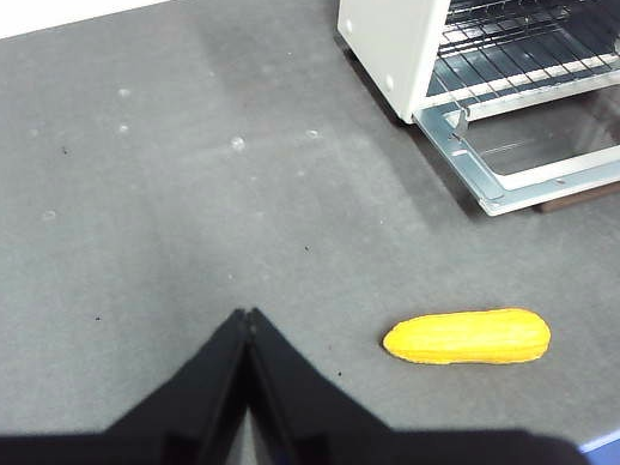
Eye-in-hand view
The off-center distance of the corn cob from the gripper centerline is 18.2 cm right.
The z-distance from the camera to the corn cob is 45.2 cm.
